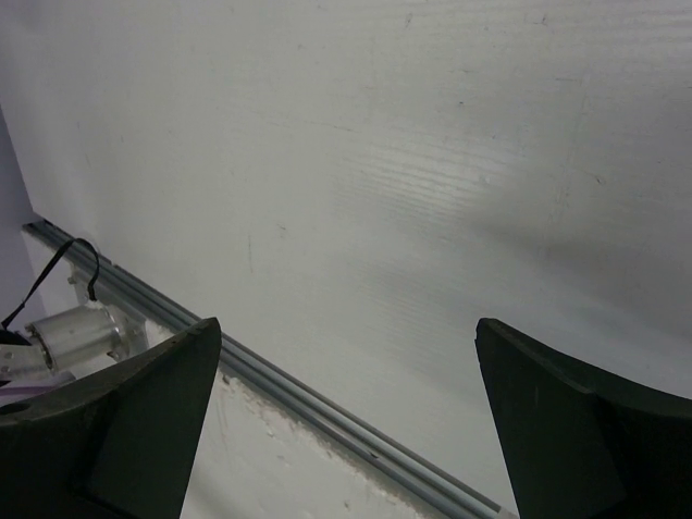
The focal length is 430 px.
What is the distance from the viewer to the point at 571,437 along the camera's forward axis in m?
0.085

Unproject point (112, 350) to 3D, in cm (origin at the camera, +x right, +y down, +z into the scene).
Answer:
(-28.3, 11.1, 51.7)

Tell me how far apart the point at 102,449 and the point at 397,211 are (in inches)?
6.13

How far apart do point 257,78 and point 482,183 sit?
0.143 m

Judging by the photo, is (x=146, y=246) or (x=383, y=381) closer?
(x=383, y=381)

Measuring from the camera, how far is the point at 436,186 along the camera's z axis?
0.187 meters

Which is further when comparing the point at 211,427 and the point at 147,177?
the point at 211,427

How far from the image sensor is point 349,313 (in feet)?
0.821

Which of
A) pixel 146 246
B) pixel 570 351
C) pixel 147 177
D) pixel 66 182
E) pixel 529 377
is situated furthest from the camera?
pixel 66 182

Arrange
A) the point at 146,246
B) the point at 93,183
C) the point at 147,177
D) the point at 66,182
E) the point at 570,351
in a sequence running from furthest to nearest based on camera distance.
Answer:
the point at 66,182 → the point at 93,183 → the point at 146,246 → the point at 147,177 → the point at 570,351

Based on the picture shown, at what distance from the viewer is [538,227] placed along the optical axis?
0.538ft

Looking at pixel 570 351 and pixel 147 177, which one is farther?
pixel 147 177

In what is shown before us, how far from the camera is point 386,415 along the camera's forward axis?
25.7cm

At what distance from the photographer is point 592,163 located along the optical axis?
145 millimetres

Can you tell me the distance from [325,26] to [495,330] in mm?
158

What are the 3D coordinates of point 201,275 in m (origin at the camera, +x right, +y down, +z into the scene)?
(-0.119, 0.014, 0.355)

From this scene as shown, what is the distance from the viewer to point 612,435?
72 millimetres

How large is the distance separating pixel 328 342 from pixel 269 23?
0.604 feet

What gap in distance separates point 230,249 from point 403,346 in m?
0.152

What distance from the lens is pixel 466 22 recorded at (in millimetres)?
158

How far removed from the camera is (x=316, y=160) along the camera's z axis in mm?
230

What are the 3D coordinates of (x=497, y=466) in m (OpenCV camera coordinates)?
(0.077, 0.105, 0.213)

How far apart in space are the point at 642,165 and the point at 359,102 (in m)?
0.118
